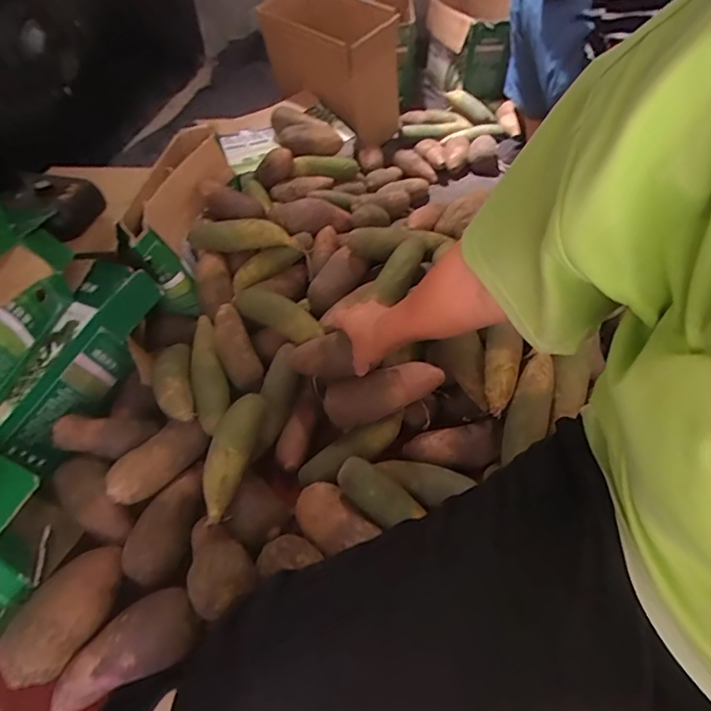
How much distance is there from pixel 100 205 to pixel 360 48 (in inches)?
29.28

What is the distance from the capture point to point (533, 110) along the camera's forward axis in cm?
118.0

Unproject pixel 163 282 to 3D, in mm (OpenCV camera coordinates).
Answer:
(-341, -130, 876)

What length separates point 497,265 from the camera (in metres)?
0.358

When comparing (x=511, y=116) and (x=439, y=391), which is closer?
(x=439, y=391)

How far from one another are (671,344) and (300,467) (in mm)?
589

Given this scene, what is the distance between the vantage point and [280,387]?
2.469 ft

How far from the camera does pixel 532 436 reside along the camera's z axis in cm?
67.3

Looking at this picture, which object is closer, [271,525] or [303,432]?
[271,525]

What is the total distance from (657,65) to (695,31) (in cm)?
1.7

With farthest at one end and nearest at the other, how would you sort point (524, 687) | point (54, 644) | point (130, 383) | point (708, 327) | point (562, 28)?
1. point (562, 28)
2. point (130, 383)
3. point (54, 644)
4. point (524, 687)
5. point (708, 327)

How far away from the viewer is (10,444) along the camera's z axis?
2.320 feet

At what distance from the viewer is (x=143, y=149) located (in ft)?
5.225

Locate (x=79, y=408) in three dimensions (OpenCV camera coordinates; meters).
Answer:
(-0.436, 0.083, 0.778)

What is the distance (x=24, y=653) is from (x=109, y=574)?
10.8 centimetres

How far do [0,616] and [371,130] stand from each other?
4.628 feet

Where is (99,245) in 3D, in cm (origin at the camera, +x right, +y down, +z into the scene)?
(-51.2, -21.9, 98.4)

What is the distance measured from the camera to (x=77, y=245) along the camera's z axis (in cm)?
95.6

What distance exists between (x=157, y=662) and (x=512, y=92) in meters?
1.400

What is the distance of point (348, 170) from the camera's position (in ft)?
4.216

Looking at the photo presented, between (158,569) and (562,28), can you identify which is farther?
(562,28)

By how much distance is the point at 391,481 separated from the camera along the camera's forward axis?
0.655 meters

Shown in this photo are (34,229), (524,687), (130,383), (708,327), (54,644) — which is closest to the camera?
(708,327)
